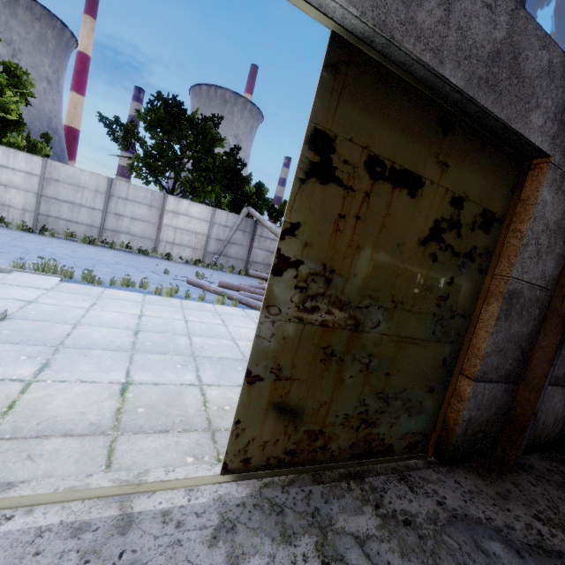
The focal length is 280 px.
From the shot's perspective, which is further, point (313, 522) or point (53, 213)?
point (53, 213)

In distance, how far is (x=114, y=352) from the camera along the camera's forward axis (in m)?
4.53

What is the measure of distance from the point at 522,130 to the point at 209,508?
459cm

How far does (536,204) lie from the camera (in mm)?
3229

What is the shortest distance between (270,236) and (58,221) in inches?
473

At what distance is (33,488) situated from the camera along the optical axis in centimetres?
214

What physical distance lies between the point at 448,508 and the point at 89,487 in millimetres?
3397

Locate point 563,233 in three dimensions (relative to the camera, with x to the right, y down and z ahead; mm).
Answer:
(3550, -619, 3566)

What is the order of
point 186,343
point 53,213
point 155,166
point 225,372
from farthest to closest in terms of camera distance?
point 155,166, point 53,213, point 186,343, point 225,372

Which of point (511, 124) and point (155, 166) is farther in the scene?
point (155, 166)

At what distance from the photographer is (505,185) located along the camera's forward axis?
10.8ft

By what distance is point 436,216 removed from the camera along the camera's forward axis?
9.74ft

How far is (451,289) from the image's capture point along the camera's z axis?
329cm

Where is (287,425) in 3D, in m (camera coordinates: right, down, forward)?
(0.05, 1.41, 2.77)

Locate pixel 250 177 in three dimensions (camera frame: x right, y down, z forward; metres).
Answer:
(-2.73, -8.94, 23.95)

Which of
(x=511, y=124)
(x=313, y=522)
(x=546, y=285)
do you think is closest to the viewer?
(x=313, y=522)

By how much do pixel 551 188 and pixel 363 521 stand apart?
4.09 meters

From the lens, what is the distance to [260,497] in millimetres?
2498

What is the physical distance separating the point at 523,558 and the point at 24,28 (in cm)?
10922

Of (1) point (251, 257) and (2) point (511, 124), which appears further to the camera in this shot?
(1) point (251, 257)

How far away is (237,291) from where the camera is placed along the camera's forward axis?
12156 mm

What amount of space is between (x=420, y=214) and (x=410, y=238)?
10.5 inches

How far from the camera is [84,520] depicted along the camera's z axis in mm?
1968
